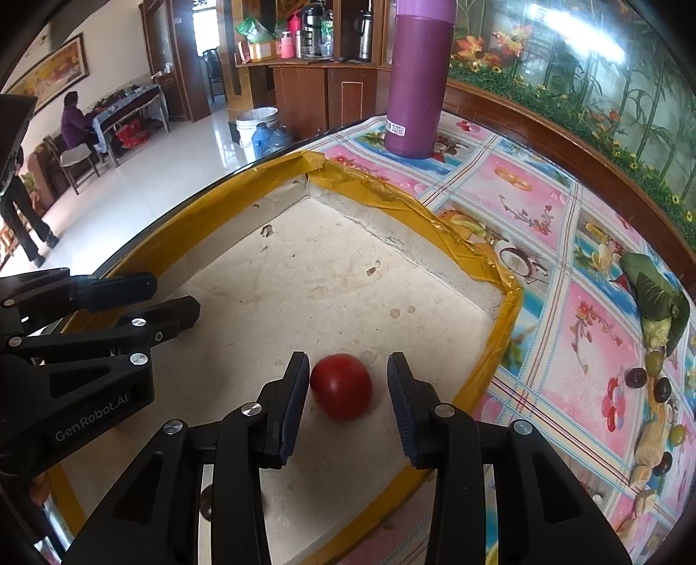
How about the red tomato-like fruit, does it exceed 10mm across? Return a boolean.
True
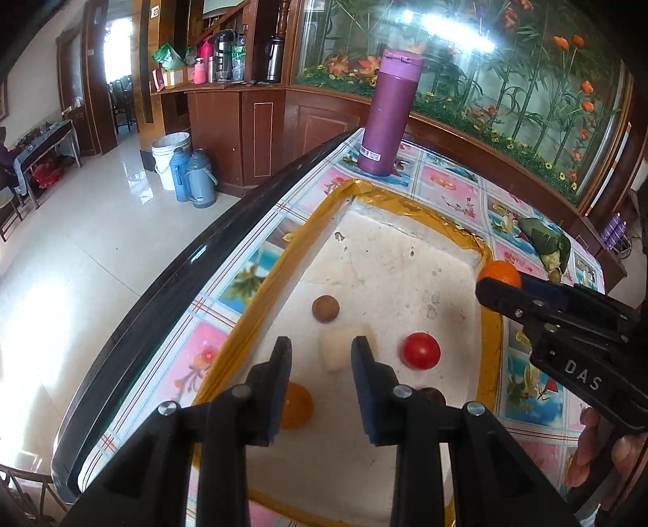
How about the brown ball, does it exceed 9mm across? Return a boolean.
True
